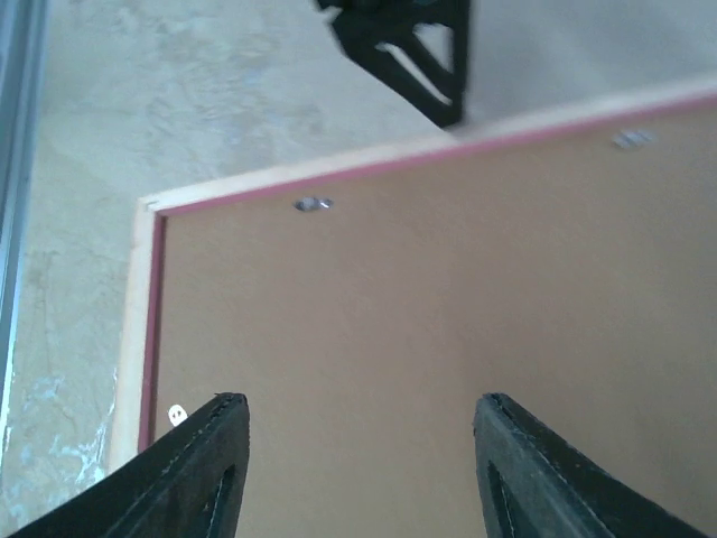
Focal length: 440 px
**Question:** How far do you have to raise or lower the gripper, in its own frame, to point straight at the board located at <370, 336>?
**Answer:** Down by 0.070 metres

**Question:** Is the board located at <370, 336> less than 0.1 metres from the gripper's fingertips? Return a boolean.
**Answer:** False

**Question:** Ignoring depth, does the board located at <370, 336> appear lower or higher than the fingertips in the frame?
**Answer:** Higher

